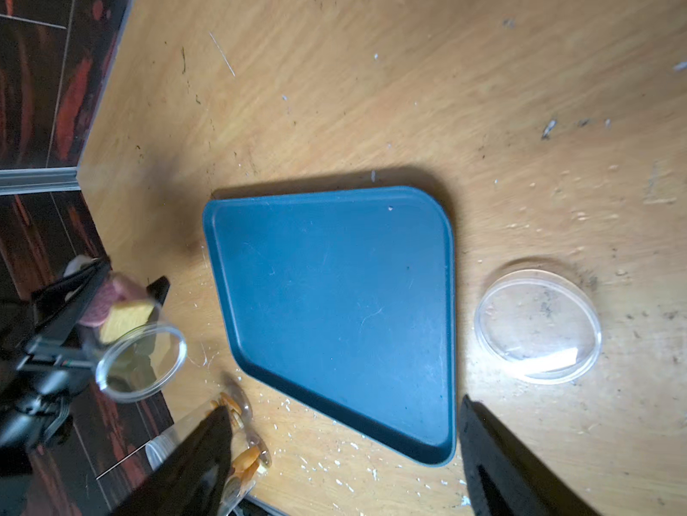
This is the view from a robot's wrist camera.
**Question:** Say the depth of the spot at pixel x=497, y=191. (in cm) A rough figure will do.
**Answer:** 17 centimeters

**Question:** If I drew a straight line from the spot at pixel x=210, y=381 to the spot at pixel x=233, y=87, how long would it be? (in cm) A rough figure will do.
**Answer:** 44 centimeters

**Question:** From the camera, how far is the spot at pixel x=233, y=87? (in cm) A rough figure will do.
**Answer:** 28 centimeters

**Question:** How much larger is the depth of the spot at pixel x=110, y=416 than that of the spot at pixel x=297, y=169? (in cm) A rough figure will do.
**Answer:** 43 centimeters

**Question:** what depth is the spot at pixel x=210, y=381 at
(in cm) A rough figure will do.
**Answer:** 51 centimeters

